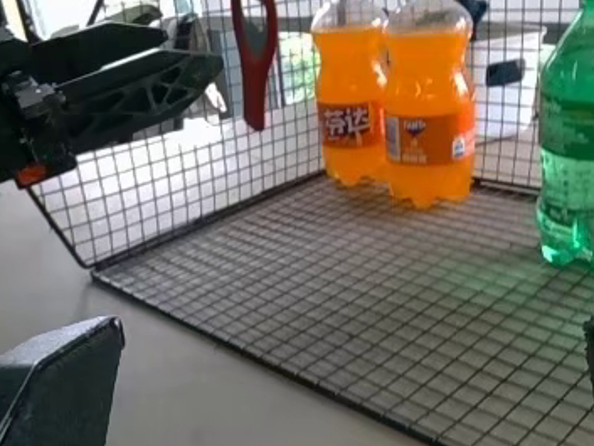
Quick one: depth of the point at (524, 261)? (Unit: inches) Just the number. 14.7
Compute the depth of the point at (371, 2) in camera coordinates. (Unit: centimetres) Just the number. 49.1
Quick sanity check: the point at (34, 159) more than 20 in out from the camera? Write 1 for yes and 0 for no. 0
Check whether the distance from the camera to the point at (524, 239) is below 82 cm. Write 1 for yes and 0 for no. 1
